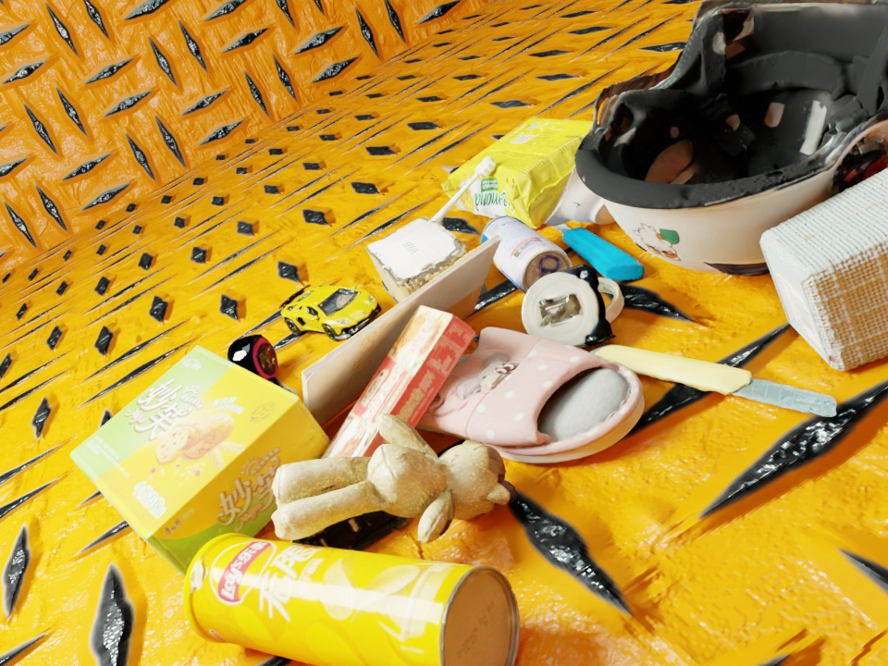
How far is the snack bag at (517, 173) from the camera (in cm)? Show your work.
Edges: (442, 186), (589, 123)
Real size: about 19.6 cm
Size in pixels = sqrt((589 - 442)^2 + (186 - 123)^2) = 160 px
Focal length: about 850 px
Distance from the camera = focal length * real size / size in pixels = 850 * 19.6 / 160 = 104.1 cm
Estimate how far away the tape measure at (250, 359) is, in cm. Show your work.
Edges: (231, 344), (278, 368)
Real size: about 5.7 cm
Size in pixels = sqrt((278 - 231)^2 + (368 - 344)^2) = 53 px
Distance from the camera = focal length * real size / size in pixels = 850 * 5.7 / 53 = 91.4 cm
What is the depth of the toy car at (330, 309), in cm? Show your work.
Edges: (280, 306), (373, 318)
Real size: about 10.8 cm
Size in pixels = sqrt((373 - 280)^2 + (318 - 306)^2) = 94 px
Distance from the camera = focal length * real size / size in pixels = 850 * 10.8 / 94 = 97.7 cm
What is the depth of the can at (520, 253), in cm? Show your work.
Edges: (491, 220), (546, 274)
Real size: about 7.6 cm
Size in pixels = sqrt((546 - 491)^2 + (274 - 220)^2) = 77 px
Distance from the camera = focal length * real size / size in pixels = 850 * 7.6 / 77 = 83.9 cm
